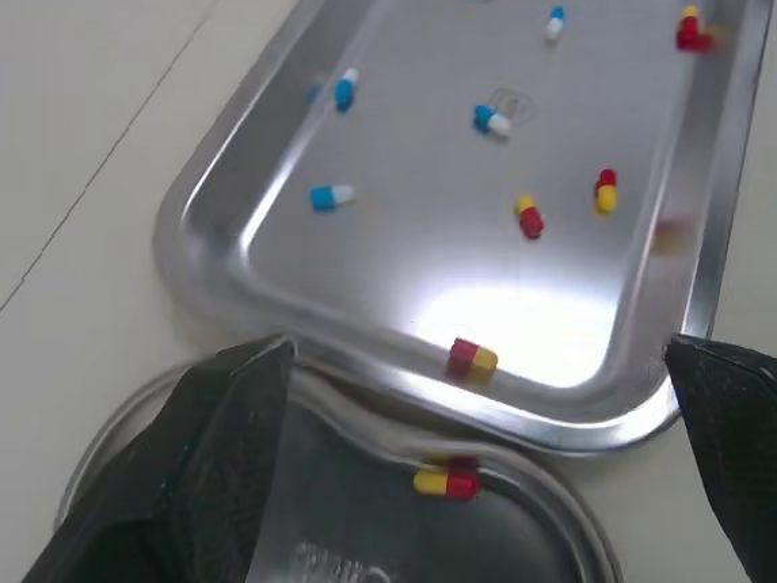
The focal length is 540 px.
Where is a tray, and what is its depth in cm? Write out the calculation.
Location: (422, 266)
Edges: (211, 131), (730, 226)
Apparent size = √((730 − 211)² + (226 − 131)²) = 528 px
Real size ≈ 21.7 cm
Depth = focal length × real size / apparent size = 540 × 21.7 / 528 = 22.2 cm
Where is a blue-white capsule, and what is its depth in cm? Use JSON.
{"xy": [343, 94], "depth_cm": 26.0}
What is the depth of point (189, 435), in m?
0.06
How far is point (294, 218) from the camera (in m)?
0.24
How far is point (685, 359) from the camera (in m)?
0.10
